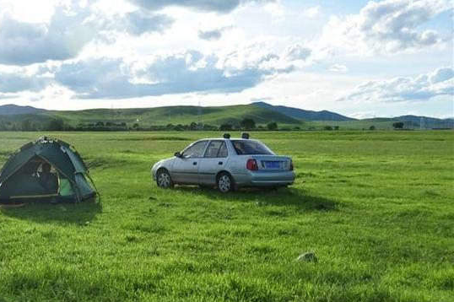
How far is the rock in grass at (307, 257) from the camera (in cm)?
800.8
